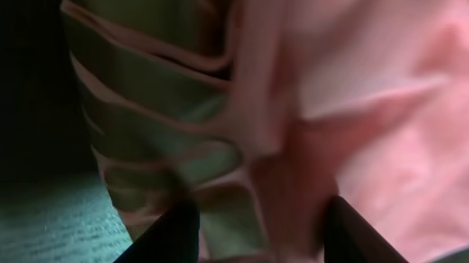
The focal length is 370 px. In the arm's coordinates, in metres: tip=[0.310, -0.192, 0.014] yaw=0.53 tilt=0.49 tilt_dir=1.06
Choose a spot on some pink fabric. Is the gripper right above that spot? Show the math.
Pink fabric: at (420, 106)
Going straight down, the gripper lands at: (245, 208)
Gap right in the image ≈ 0.067 m
Gap up in the image ≈ 0.021 m
Image right, in the arm's axes = (cos(yaw), sin(yaw)) = (cos(0.53), sin(0.53)) = (0.863, 0.506)
Image up, in the arm's axes = (-sin(yaw), cos(yaw)) = (-0.506, 0.863)
Move = gap right × image right + gap up × image up = 0.067 × (0.863, 0.506) + 0.021 × (-0.506, 0.863) = (0.047, 0.052) m
Goal = tip + move = (0.310, -0.192) + (0.047, 0.052) = (0.357, -0.140) m
Distance to move = √(0.047² + 0.052²) = 0.070 m
Lined up (within 0.02 m)? 0.070 ≥ 0.02, so no
